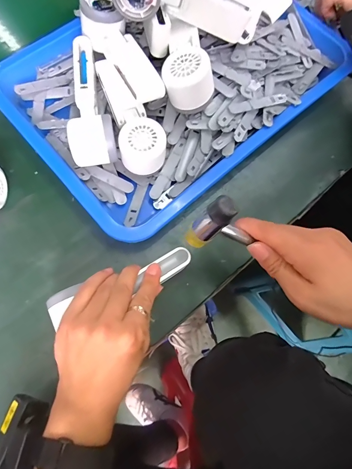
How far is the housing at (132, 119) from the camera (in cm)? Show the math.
Endpoints: (107, 59), (140, 175)
True size ≈ 15.6 cm
Size in the image = √((140 - 107)² + (175 - 59)²) = 121 px
Focal length ≈ 290 px
Depth = focal length · true size / size in the image = 290 · 15.6 / 121 = 37.4 cm
